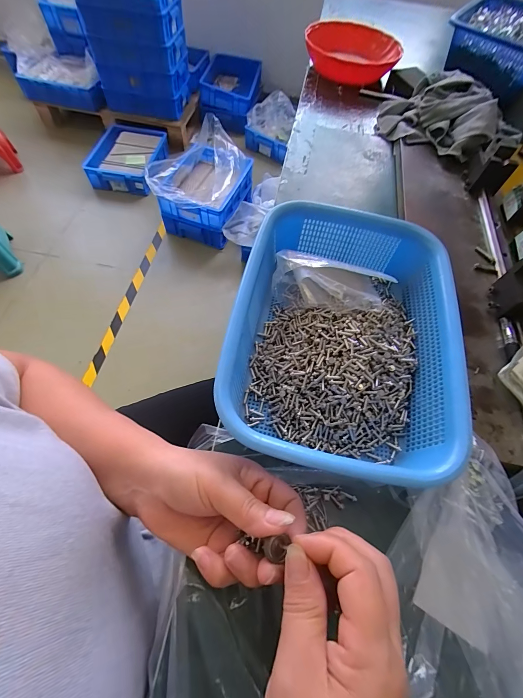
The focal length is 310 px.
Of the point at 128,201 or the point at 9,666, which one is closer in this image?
the point at 9,666

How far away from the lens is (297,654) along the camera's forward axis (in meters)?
0.156

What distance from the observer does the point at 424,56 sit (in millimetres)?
812

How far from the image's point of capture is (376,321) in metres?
0.328

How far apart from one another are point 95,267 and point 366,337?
1421 mm

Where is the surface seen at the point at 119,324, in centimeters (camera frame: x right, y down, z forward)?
(-56.9, -9.9, 123.2)

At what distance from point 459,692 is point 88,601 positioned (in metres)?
0.250

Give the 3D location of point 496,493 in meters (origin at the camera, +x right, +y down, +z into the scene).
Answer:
(0.179, 0.110, 0.234)

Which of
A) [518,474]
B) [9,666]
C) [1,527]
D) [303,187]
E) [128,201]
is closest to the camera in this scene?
[9,666]

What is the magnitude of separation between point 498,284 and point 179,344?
3.763 ft

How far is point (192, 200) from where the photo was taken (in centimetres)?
125.0

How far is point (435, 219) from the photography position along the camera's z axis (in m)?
0.460

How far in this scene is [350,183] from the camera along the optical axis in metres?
0.505

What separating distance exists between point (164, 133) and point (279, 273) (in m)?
1.742

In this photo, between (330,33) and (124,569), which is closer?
(124,569)

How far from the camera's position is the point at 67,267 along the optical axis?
1371 mm

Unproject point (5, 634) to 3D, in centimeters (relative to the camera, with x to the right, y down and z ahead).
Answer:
(-11.7, 13.0, 14.1)

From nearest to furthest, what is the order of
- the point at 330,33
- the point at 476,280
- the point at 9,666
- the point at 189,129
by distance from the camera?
the point at 9,666, the point at 476,280, the point at 330,33, the point at 189,129

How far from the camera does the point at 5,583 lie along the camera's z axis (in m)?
0.149

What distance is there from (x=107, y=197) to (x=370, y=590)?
6.251ft

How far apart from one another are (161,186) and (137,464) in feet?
4.318

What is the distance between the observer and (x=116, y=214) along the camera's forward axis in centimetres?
161.3

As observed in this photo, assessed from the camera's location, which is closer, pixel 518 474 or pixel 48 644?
pixel 48 644
